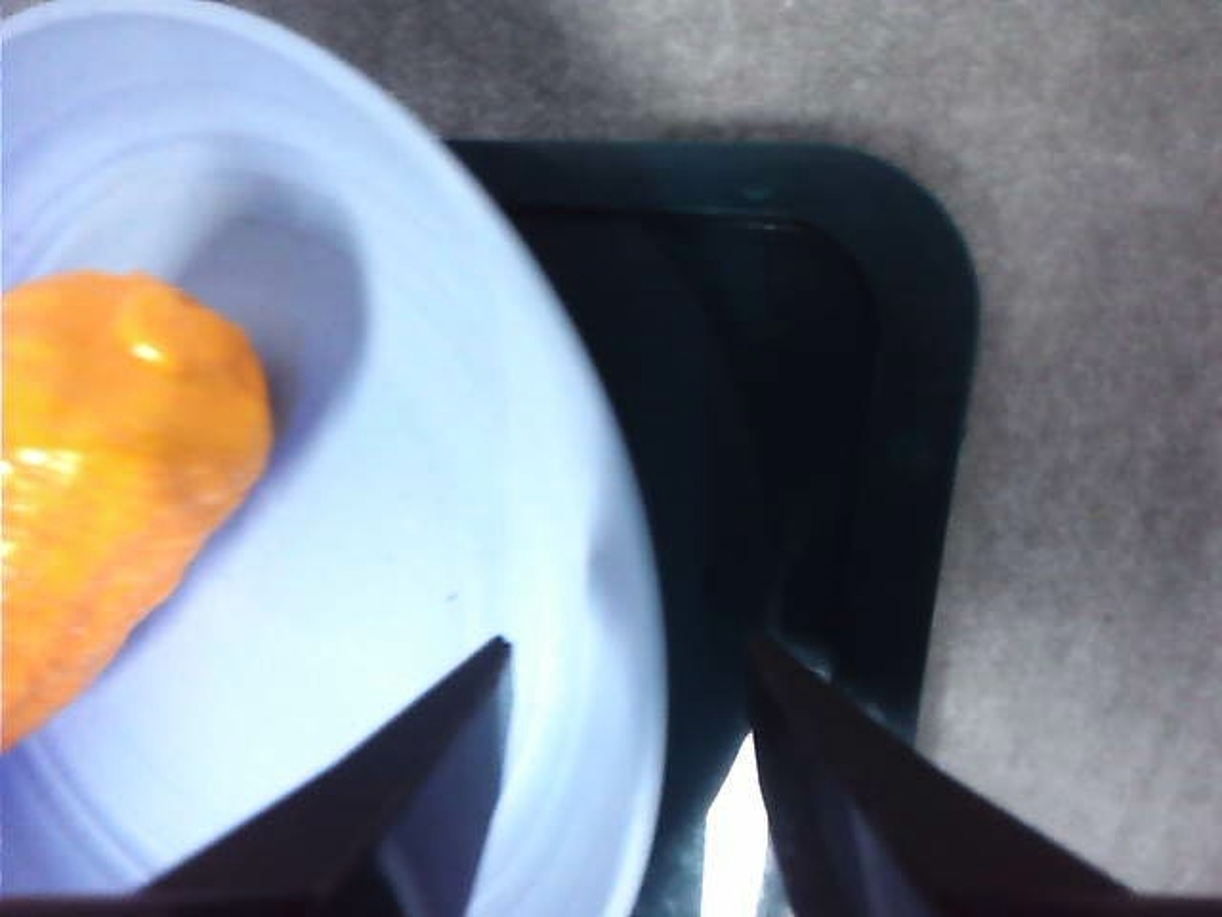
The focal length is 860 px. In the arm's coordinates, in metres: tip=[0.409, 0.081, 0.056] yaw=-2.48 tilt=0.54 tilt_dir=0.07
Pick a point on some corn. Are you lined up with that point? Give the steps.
Corn: pixel (107, 516)
Going straight down, the gripper lands at: (638, 659)
Error right in the image ≈ -0.078 m
Error up in the image ≈ 0.019 m
Image right, in the arm's axes = (cos(yaw), sin(yaw)) = (cos(-2.48), sin(-2.48)) = (-0.789, -0.614)
Image up, in the arm's axes = (-sin(yaw), cos(yaw)) = (0.614, -0.789)
Move = error right × image right + error up × image up = -0.078 × (-0.789, -0.614) + 0.019 × (0.614, -0.789) = (0.073, 0.033) m
New position = tip + move = (0.409, 0.081) + (0.073, 0.033) = (0.482, 0.114) m
Distance to move = √(0.073² + 0.033²) = 0.080 m
Lined up (within 0.02 m)? 0.080 ≥ 0.02, so no
